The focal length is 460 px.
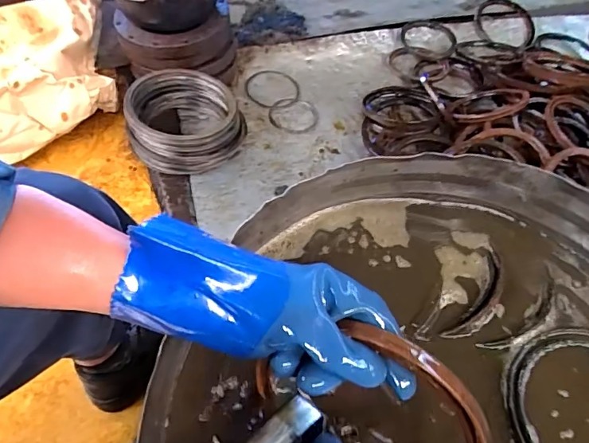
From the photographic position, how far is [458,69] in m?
1.232

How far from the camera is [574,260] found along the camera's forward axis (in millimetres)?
578

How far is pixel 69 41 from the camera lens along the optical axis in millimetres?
935

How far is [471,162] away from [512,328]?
0.195 m

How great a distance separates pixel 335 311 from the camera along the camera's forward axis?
333mm

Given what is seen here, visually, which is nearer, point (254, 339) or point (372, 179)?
point (254, 339)

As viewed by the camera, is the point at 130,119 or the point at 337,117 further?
the point at 337,117

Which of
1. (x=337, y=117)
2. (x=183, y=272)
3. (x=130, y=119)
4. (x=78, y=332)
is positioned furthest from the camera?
(x=337, y=117)

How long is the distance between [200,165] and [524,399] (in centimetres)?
65.8

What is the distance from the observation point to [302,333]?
31.2 cm

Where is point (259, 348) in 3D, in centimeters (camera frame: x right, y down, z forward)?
(-2.5, 9.1, 33.1)

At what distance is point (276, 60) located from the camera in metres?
1.162

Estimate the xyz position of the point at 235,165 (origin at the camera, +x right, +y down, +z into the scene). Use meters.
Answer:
(-0.122, -0.116, 0.948)

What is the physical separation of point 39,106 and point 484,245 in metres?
0.832

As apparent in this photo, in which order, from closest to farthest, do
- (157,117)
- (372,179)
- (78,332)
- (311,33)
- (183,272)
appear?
(183,272) → (78,332) → (372,179) → (157,117) → (311,33)

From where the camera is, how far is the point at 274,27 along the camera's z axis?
1.210 m

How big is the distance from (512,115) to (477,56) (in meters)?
0.327

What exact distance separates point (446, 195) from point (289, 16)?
0.877 m

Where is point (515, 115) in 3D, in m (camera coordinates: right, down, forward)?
(0.493, -0.237, 1.028)

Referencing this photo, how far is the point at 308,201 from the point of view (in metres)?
0.546

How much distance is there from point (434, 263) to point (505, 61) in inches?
36.13

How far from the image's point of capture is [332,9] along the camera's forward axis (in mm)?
1377

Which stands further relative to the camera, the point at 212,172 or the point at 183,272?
the point at 212,172
